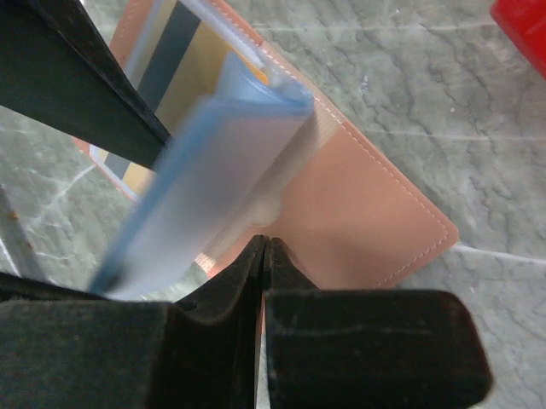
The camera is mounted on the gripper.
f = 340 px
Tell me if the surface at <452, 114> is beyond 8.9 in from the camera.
Nope
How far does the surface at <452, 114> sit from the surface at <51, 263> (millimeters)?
Around 257 mm
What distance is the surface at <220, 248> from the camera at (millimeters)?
Around 161 mm
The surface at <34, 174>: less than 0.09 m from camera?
Nope
